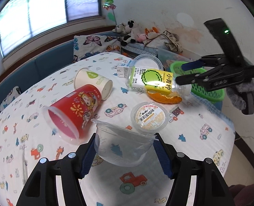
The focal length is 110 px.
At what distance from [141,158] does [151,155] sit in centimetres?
7.0

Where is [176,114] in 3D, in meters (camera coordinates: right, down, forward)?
(0.117, 0.026, 0.226)

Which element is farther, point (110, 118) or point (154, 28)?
point (154, 28)

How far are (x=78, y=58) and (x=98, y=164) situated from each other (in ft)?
3.73

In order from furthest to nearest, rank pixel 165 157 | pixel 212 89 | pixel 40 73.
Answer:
1. pixel 40 73
2. pixel 212 89
3. pixel 165 157

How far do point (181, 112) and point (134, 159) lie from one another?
0.604ft

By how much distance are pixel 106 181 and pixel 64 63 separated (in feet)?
4.05

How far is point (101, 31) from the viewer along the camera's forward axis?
4.364 ft

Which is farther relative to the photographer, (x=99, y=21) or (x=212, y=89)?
(x=99, y=21)

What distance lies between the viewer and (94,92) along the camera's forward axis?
0.21m

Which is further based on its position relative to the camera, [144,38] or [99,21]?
[99,21]

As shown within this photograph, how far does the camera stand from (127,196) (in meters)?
0.11

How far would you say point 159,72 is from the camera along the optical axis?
23.7cm

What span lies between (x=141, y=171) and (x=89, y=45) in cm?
121.5

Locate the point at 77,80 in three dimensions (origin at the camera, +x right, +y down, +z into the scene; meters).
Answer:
(-0.122, -0.057, 0.235)

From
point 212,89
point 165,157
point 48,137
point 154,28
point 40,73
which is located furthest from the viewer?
point 154,28

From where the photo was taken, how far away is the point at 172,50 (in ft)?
3.11

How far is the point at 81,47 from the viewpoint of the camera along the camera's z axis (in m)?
0.96

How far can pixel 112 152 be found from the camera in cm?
9.5

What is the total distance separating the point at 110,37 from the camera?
111.8cm

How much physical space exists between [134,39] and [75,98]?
126.7 centimetres

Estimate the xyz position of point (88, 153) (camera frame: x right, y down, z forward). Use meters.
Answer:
(-0.033, 0.042, 0.078)

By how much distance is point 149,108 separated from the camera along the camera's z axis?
0.20m
